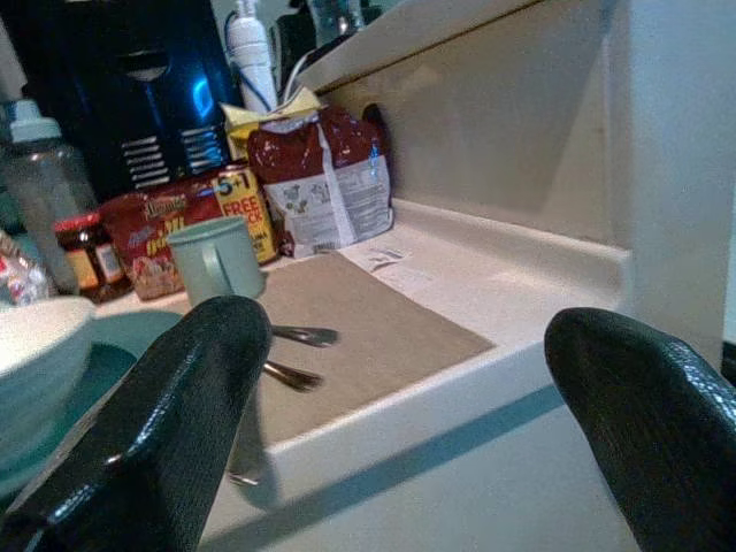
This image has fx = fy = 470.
- is the spot at (232, 101) closer than 10 inches to the camera
Return a boolean.
- False
- is the spot at (634, 300) closer than 7 inches to the camera
Return a boolean.
- False
- is the spot at (477, 351) closer than 26 inches to the camera
Return a boolean.
- True
- is the spot at (469, 265) closer than 21 inches to the camera
Return a boolean.
- True
- is the spot at (384, 375) closer than 20 inches to the camera
Return a boolean.
- True
- is the spot at (480, 444) closer than 7.7 inches to the camera
Return a boolean.
- False
- Find the distance between the spot at (492, 251) and the camera. Use inches. Tell me briefly.
- Roughly 16.8 inches from the viewpoint.
- I need the actual distance from the spot at (477, 351) to the spot at (469, 265), not the on-screen one. Use inches. Tell me briefly.
- Around 5.9 inches, point to point.
